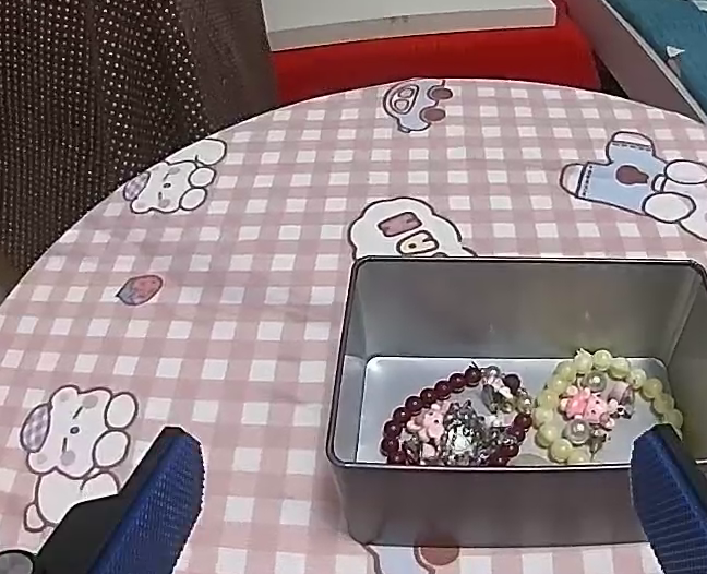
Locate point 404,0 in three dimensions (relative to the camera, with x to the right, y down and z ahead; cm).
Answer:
(10.0, -61.2, 135.2)

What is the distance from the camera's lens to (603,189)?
0.391 m

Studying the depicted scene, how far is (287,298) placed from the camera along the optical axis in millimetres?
354

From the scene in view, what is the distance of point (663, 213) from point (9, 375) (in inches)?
15.24

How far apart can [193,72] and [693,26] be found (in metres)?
0.946

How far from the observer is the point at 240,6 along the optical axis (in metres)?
1.083

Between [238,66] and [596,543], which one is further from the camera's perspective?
[238,66]

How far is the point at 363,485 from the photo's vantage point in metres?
0.215

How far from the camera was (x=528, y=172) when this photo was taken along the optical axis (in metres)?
0.406

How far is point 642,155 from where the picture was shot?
0.411 metres

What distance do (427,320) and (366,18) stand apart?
1.156 m

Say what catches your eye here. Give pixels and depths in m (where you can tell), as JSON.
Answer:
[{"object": "dark red bracelet", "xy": [419, 418]}, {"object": "pale green bracelet", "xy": [610, 391]}, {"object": "metal tin", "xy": [534, 293], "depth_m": 0.274}, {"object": "pink checked desk", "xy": [223, 314], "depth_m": 0.350}]

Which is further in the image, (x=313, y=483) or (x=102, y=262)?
(x=102, y=262)

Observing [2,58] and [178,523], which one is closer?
[178,523]

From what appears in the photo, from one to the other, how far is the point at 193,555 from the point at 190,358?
0.106m

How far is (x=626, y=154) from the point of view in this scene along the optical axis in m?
0.413

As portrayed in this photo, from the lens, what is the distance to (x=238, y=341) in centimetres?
33.8

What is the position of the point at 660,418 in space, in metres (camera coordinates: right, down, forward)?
(0.136, 0.060, 0.276)
